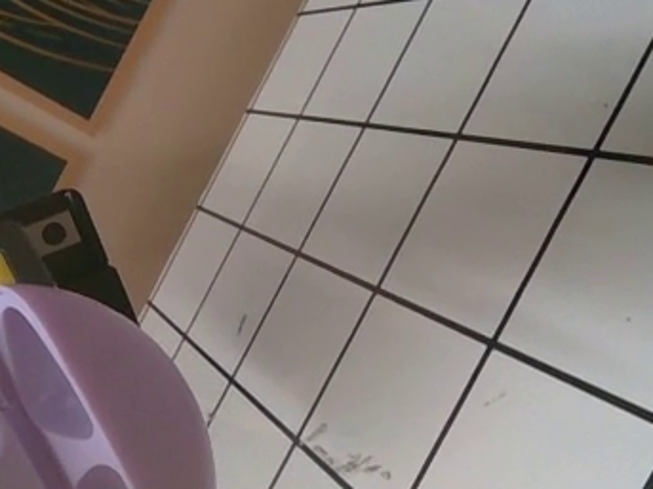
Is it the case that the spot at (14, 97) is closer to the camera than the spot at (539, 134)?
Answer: no
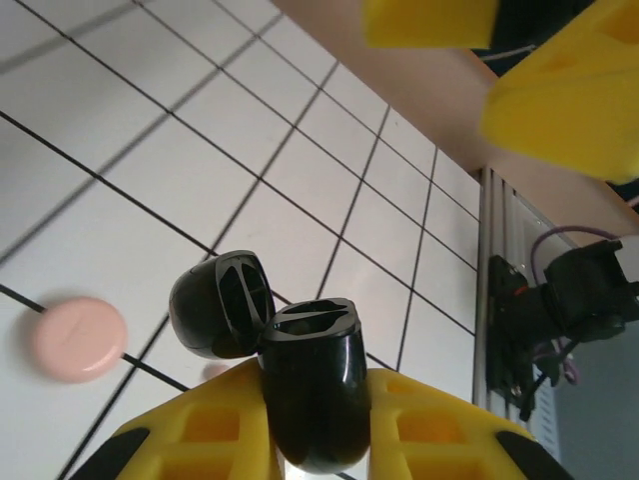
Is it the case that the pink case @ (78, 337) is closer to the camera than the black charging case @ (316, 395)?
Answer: no
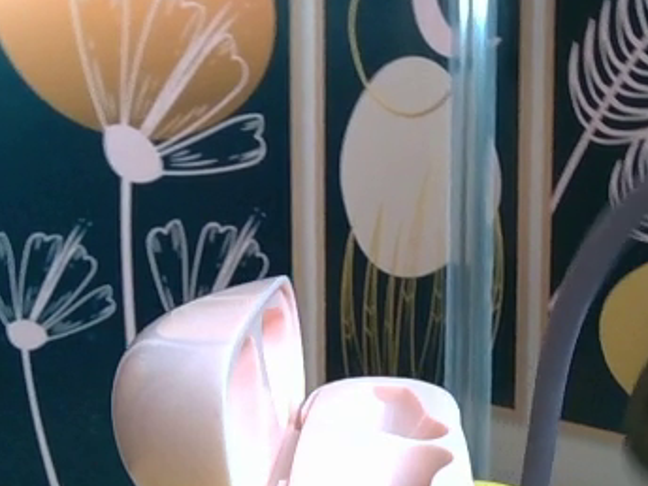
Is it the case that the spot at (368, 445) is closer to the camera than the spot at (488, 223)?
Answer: yes
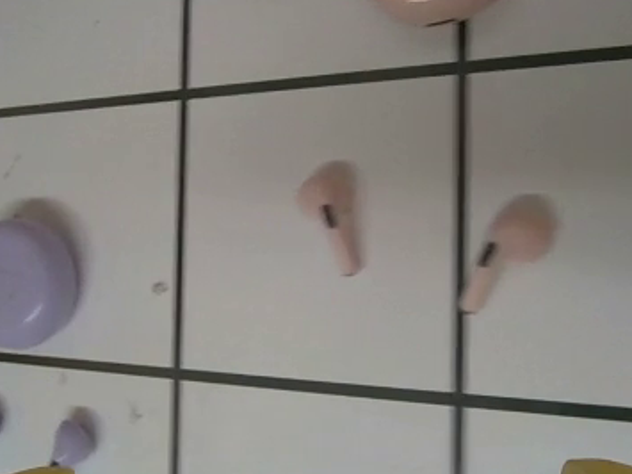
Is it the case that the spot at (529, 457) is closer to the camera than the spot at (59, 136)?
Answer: yes
